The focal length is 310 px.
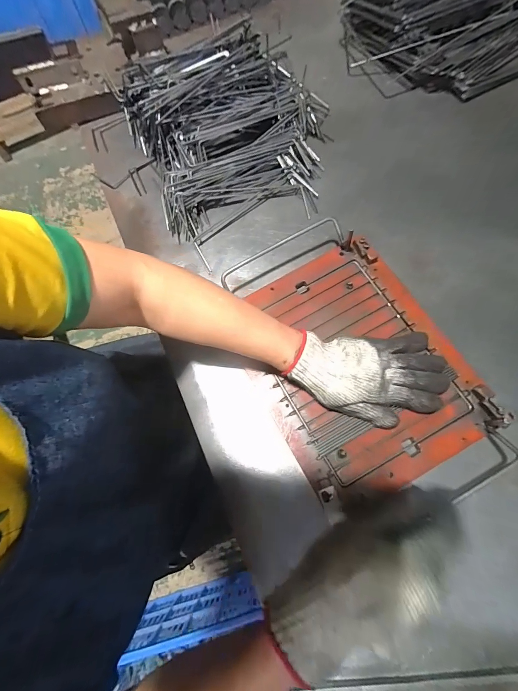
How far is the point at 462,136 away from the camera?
1.790 ft

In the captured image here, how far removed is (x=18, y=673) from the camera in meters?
0.143

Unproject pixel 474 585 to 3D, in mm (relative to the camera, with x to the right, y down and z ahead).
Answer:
(229, 257, 320)

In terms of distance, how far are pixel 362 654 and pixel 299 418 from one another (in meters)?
0.250

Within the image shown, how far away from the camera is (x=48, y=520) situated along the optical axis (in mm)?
180

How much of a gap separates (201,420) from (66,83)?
0.658 meters

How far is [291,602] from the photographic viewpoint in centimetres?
19.2

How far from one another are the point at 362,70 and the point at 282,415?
2.145 feet

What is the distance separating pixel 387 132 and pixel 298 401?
19.68 inches

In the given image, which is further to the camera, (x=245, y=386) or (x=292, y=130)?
(x=292, y=130)

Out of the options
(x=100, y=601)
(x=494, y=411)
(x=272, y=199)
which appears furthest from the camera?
(x=272, y=199)

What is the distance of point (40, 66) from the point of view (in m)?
0.542

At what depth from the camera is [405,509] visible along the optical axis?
216 mm

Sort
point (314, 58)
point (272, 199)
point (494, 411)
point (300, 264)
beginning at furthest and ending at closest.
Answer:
point (314, 58), point (272, 199), point (300, 264), point (494, 411)

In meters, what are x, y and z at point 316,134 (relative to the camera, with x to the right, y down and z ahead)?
(0.097, -0.359, 0.546)

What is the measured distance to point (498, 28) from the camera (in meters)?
0.557

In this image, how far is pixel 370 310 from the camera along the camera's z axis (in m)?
0.422

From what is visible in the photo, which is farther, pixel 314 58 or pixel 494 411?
pixel 314 58

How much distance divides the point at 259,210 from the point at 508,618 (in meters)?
0.593

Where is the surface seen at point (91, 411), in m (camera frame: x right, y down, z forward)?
(-0.130, 0.052, 0.232)

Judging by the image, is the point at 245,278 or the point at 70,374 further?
the point at 245,278

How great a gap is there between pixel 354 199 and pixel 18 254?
488mm

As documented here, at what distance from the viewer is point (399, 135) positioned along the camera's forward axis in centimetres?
55.4
